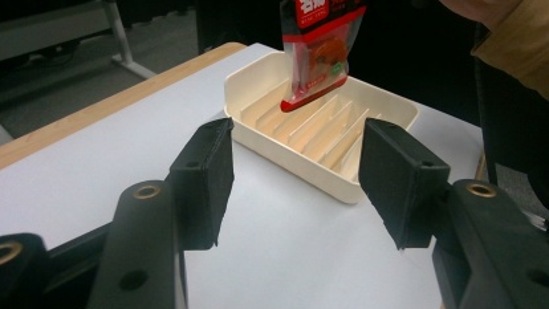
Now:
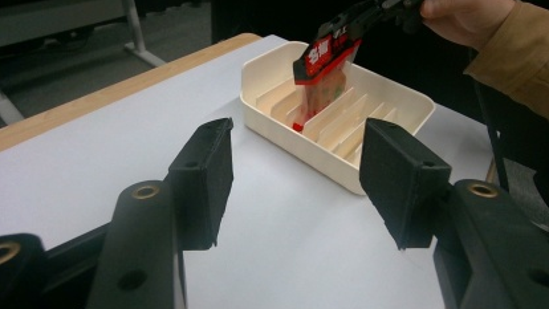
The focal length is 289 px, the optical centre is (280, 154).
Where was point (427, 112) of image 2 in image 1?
[412, 116]
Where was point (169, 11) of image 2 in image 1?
[155, 20]
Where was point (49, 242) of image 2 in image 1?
hidden
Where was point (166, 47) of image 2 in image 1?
[154, 57]
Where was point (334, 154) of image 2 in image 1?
[321, 165]
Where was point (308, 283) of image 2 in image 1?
[299, 298]
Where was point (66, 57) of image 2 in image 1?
[53, 72]
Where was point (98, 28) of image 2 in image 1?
[84, 41]
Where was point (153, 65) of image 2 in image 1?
[142, 77]
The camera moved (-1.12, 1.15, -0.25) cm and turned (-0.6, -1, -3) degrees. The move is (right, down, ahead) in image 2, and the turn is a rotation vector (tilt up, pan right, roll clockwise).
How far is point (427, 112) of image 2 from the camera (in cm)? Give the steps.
Match in image 1: (412, 116)
Lens distortion: small
Without the rotation = (412, 116) rotated by (0.6, 1, 3) degrees = (420, 120)
Shift in y = 120 - 112 = 8 px, too small to triangulate
Depth by eye ~ 36.9 cm
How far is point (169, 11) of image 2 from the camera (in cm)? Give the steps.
Match in image 1: (155, 20)
Lens distortion: small
Without the rotation = (155, 20) rotated by (0.6, 1, 3) degrees = (168, 11)
Shift in x = 168 - 169 = -1 px, too small to triangulate
Depth by eye ~ 238.3 cm
